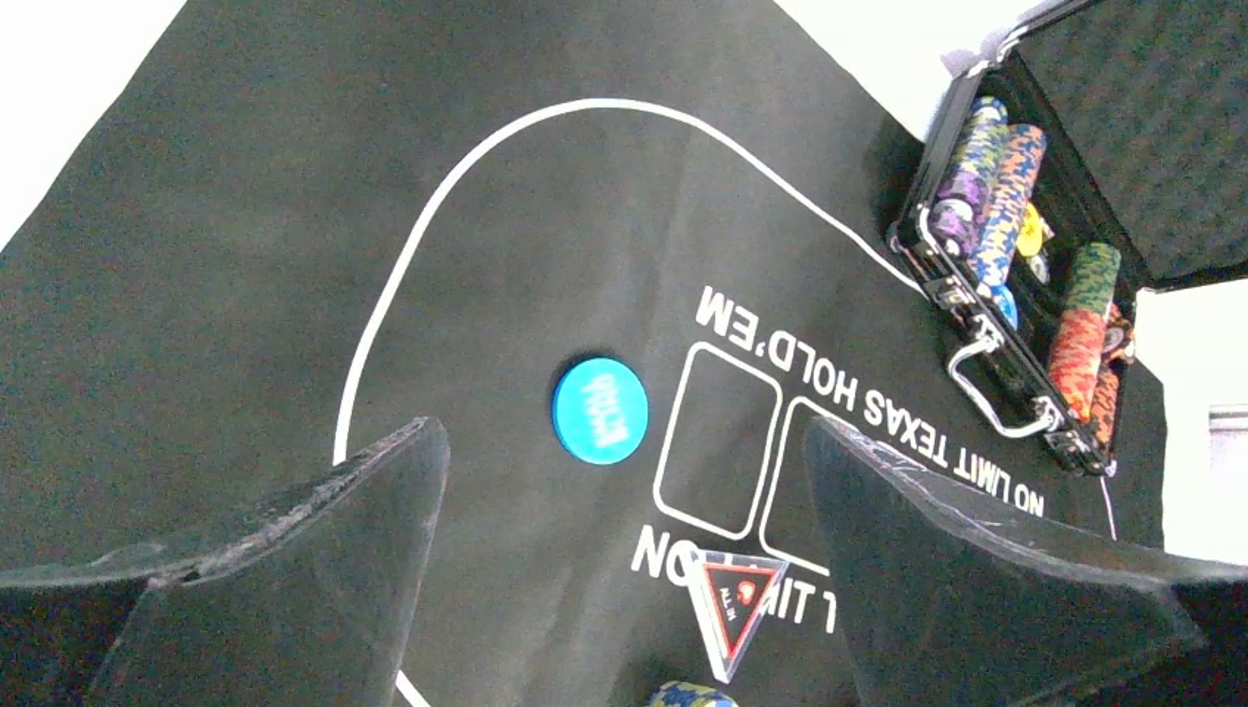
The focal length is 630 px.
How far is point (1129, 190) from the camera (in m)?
0.548
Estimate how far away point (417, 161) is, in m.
0.274
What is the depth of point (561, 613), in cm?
28.2
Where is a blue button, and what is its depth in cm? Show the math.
Location: (599, 405)
Edge pixels: (600, 358), (600, 464)
Size in the image = 464 − 358 = 106 px
Physical size ≈ 5.0 cm
Depth = focal length × physical size / size in the image = 630 × 5.0 / 106 = 29.7 cm
